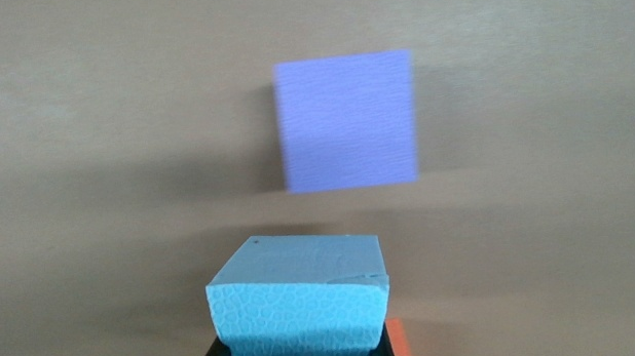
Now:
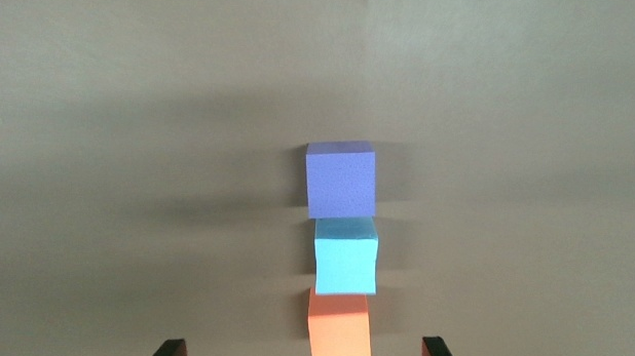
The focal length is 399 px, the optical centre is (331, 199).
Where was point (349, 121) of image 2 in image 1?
[350, 33]
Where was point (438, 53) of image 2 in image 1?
out of view
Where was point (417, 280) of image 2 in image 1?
[488, 320]
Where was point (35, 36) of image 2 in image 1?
out of view
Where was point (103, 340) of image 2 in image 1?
out of view
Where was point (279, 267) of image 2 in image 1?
hidden
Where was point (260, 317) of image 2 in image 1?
out of view
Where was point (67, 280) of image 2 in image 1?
out of view
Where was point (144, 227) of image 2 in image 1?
[9, 251]
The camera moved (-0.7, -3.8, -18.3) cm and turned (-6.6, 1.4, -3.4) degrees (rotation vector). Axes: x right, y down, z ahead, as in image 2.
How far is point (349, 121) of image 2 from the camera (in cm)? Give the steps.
Match in image 1: (350, 33)
Lens distortion: small
With the camera's turn undone = (350, 33) rotated by (6.6, -1.4, 3.4) degrees = (353, -22)
Shift in y = -22 - 121 = -143 px
Pixels from centre = -22 - 199 = -221 px
Depth = (focal length * move down - pixels from centre * move ahead) / shift = (399 * (-3.8) - (-221) * (-18.3)) / (-143) = (-1516.2 - 4044.3) / (-143) = -5560.5 / (-143) = 38.9 cm
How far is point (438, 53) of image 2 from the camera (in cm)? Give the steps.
Match in image 1: out of view, so can't triangulate
Depth by eye: about 36.6 cm
